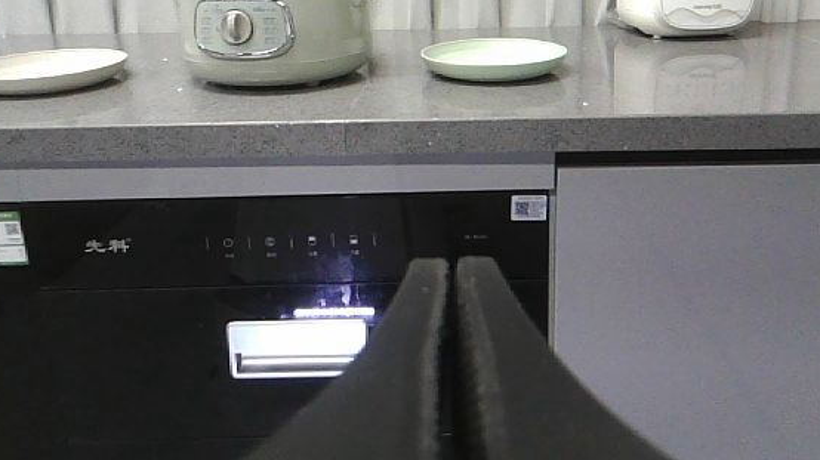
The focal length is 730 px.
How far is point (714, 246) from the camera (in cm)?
82.0
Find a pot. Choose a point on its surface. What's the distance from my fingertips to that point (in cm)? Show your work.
Where the fingertips would meet: at (452, 312), depth ≈ 12.0 cm
Pot: at (279, 33), depth ≈ 86.4 cm
Forward = object depth - fingertip depth = 86.4 - 12.0 = 74.4 cm
Right of the fingertips ≈ -20.4 cm
Down from the fingertips ≈ -14.5 cm
Distance = sqrt(forward^2 + right^2 + down^2) = sqrt(74.4^2 + (-20.4)^2 + (-14.5)^2) = 78.5 cm
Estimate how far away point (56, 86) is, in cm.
90.9
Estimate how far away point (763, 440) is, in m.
0.895
